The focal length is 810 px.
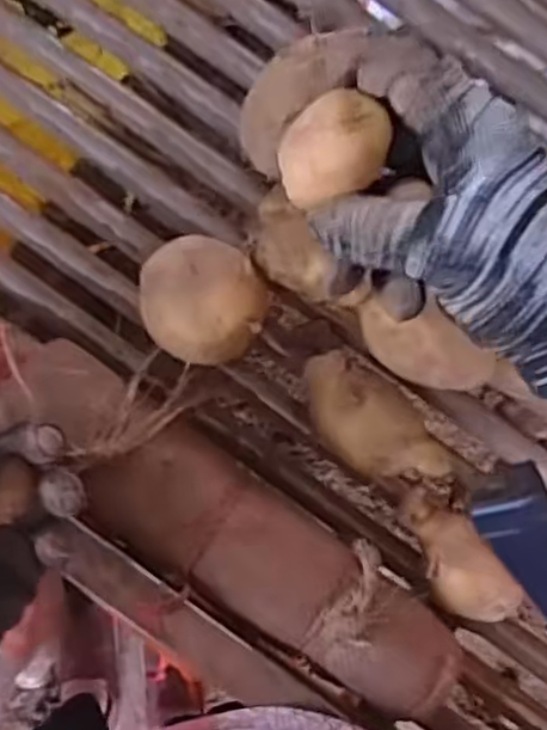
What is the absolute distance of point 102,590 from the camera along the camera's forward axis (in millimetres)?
385

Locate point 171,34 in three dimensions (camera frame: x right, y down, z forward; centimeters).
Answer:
(-6.3, -19.3, 50.7)

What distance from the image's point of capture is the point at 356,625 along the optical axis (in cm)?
38.9

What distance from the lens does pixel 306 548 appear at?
1.325 ft

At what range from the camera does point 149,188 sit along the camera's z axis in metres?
0.485

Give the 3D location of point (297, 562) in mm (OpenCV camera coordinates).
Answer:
(12, 101, 400)

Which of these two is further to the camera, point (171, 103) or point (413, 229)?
point (171, 103)

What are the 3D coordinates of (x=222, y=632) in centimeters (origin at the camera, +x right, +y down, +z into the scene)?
(-2.5, 13.3, 38.5)

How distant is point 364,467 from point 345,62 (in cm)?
21.0

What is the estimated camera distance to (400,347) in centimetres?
42.8

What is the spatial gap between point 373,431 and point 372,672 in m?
0.125

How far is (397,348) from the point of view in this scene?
1.406ft

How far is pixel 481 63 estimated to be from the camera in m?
0.529

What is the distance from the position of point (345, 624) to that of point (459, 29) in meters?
0.365

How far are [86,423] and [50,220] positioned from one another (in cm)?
13.8

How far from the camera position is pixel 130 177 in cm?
48.5

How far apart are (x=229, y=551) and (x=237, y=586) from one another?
0.69 inches

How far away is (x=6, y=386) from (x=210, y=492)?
0.393ft

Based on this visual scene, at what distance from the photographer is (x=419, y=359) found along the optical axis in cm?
43.0

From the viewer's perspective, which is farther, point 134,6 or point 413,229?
point 134,6
